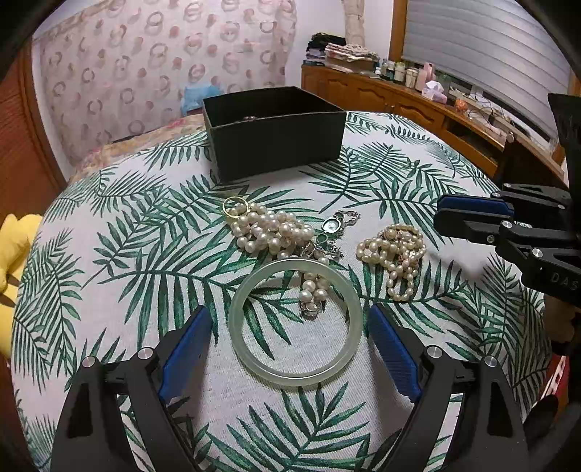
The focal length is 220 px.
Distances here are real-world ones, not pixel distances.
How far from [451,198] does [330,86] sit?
191.0 cm

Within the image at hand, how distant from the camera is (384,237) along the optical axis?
5.96 inches

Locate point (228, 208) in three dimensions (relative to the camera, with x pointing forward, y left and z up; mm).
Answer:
(175, 50, 32)

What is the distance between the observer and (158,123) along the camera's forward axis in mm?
1488

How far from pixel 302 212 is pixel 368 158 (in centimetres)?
12.7

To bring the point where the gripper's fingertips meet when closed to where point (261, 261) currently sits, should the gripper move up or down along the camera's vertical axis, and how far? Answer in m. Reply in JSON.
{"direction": "up", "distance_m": 0.025}

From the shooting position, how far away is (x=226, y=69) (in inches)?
56.26

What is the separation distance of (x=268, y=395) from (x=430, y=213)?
0.20m

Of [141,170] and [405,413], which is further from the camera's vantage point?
[141,170]

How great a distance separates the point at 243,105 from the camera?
24.4 cm

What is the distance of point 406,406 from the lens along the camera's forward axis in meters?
0.09

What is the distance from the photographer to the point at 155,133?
99.8cm

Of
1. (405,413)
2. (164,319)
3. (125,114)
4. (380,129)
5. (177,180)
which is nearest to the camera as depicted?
(405,413)

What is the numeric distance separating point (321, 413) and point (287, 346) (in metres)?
0.04

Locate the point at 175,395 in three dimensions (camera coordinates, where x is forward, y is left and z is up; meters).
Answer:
(0.061, 0.042, -0.055)

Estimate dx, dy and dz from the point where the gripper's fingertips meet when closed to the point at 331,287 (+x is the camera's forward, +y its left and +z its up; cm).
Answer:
(0.5, -2.6, 1.0)

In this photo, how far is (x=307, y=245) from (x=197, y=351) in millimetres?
91

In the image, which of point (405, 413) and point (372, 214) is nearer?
point (405, 413)

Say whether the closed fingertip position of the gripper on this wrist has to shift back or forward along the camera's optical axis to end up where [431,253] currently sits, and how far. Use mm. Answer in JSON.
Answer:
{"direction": "forward", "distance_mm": 23}

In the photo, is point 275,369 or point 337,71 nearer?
point 275,369

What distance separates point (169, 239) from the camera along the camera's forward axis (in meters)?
0.15

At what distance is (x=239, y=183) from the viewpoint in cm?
19.6

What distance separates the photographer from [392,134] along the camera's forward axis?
0.29 metres

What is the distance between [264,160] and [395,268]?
143mm

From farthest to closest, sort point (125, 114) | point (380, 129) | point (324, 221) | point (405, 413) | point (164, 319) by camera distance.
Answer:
point (125, 114)
point (380, 129)
point (324, 221)
point (164, 319)
point (405, 413)

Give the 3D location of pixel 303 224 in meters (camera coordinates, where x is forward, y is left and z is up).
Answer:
(0.149, -0.008, 0.015)

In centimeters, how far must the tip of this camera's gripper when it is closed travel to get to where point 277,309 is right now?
0.9
